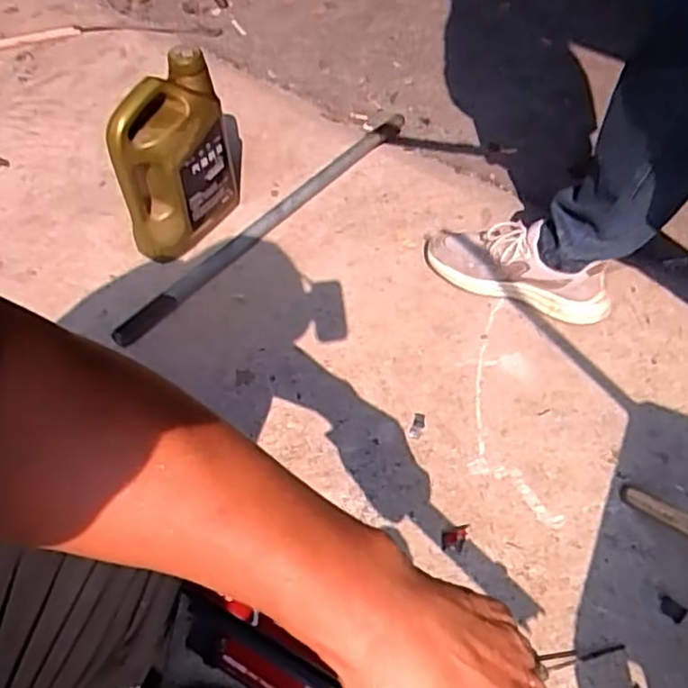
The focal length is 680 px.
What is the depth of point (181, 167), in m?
0.987
